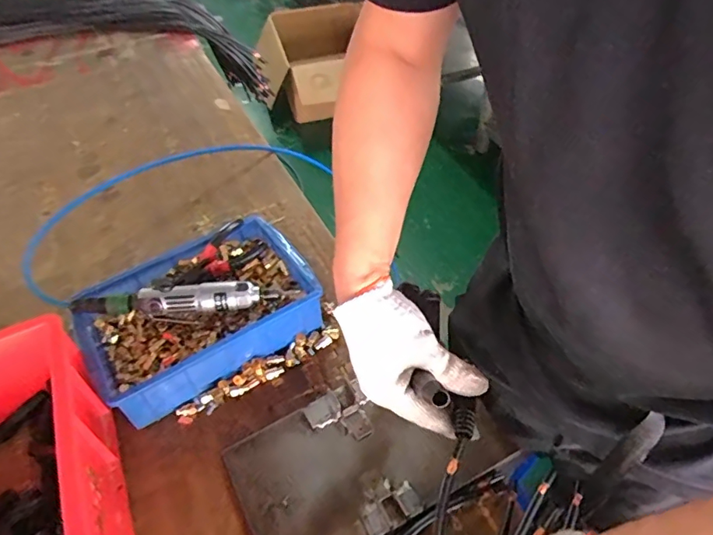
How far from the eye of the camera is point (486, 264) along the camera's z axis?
0.593m

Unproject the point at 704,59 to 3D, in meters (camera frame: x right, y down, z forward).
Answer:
(0.151, -0.090, 0.219)

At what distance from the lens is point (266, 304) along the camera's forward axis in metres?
0.676

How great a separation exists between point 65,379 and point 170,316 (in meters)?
0.156

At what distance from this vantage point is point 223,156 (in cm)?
102.4

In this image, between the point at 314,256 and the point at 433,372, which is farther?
the point at 314,256

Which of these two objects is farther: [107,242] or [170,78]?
[170,78]

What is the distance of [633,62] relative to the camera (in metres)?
0.242

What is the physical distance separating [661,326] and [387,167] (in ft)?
0.804

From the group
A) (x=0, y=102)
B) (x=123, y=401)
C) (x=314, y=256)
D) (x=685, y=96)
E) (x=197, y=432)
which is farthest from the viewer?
(x=0, y=102)

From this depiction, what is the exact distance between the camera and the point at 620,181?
10.95 inches

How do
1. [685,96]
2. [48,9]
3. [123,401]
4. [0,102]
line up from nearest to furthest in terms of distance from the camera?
[685,96]
[123,401]
[0,102]
[48,9]

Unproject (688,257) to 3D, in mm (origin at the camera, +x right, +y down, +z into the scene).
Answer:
(179, -6, 272)

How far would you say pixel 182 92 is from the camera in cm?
129.4

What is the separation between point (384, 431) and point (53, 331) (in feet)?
1.325

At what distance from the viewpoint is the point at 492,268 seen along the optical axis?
0.581 m

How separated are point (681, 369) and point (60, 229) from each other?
0.900 meters

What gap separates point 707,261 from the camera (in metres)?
0.264

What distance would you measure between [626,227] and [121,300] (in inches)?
23.42

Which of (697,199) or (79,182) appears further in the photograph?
(79,182)

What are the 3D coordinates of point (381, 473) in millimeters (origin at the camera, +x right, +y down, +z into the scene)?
(27, 230, 563)

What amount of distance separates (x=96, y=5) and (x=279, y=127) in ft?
2.944

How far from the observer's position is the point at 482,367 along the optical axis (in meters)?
0.594
